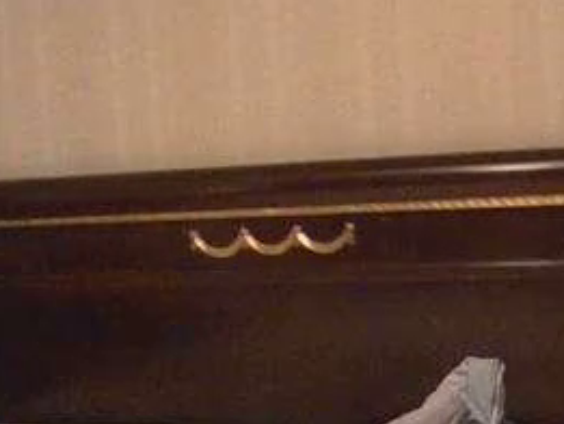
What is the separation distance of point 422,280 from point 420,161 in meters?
0.221

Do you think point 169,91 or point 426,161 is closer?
point 426,161

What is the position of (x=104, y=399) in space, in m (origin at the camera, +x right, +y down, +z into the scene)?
(-0.366, 0.396, 1.874)

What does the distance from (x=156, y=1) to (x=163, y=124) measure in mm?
248

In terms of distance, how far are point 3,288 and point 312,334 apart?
2.319ft

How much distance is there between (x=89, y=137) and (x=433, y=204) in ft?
2.537

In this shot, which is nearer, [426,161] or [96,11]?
[426,161]

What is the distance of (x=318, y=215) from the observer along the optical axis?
1.637m

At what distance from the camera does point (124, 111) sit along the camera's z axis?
1.861 meters

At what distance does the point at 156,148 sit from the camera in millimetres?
1835

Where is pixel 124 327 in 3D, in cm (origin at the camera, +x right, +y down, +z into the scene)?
(-31.8, 24.1, 183.8)

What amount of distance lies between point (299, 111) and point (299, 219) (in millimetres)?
216

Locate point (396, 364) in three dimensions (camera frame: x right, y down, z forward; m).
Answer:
(0.218, 0.291, 1.604)

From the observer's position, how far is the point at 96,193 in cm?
181.8

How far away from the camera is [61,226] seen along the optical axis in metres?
1.867

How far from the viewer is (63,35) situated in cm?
190.6

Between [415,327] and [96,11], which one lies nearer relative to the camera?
[415,327]

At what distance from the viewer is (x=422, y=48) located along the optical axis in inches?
62.71

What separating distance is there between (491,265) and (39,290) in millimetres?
970

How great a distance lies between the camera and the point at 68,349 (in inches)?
74.72

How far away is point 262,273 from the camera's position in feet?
5.578
